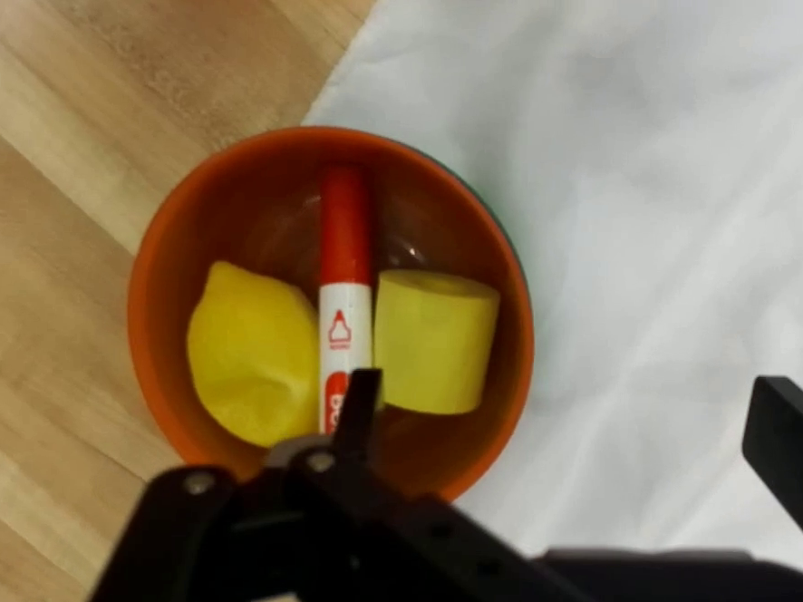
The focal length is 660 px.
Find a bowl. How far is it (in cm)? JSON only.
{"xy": [247, 181], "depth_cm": 20.3}
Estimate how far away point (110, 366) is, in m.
0.265
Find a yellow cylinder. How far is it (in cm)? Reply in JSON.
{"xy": [437, 339], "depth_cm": 19.5}
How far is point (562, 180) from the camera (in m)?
0.234
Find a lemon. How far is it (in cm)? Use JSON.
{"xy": [253, 354], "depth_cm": 19.9}
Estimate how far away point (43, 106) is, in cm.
24.3
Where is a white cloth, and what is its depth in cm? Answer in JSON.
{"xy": [683, 227], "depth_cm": 23.7}
